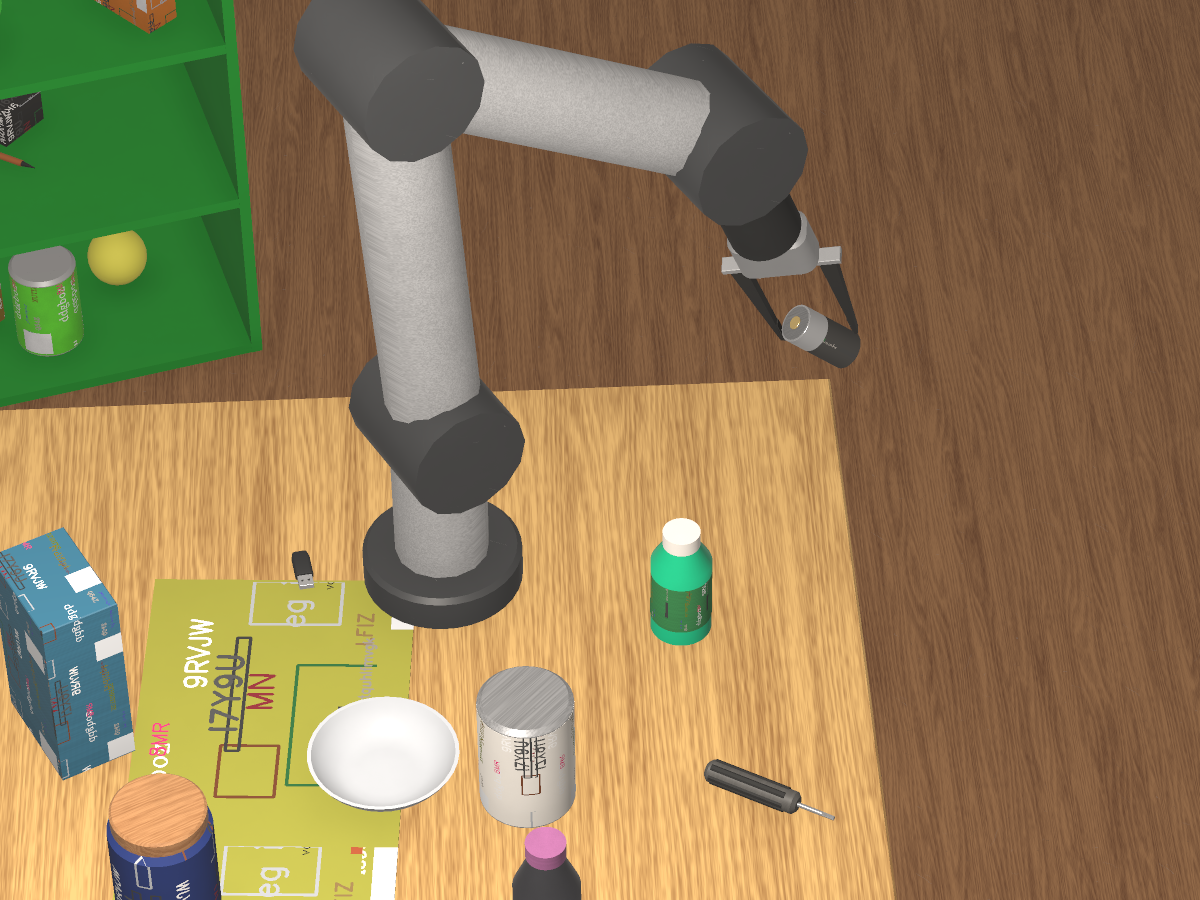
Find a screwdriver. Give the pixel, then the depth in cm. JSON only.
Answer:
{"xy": [756, 788], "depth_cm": 325.4}

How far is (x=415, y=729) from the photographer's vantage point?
10.843ft

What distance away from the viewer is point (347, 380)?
15.420 feet

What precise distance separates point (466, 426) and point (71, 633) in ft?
1.124

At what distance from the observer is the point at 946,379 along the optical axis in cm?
469.4

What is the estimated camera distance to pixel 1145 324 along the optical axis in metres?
4.757

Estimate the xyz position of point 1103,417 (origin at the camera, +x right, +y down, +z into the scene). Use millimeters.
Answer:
(552, -36, 4647)

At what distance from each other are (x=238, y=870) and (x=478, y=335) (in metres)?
1.606

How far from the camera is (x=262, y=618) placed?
3.410 meters

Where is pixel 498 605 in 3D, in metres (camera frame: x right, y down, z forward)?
(-0.082, 0.125, 3.403)

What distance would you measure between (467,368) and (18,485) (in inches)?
18.79

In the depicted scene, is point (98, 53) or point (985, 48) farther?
point (985, 48)

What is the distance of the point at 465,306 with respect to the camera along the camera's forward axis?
3.220m

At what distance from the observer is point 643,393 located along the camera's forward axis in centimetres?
360.4

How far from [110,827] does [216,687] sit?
310 mm

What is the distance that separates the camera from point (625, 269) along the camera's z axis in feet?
15.854

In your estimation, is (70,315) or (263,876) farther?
(70,315)

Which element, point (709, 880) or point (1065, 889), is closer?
point (709, 880)

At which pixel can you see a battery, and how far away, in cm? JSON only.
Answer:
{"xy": [821, 336], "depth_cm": 349.8}
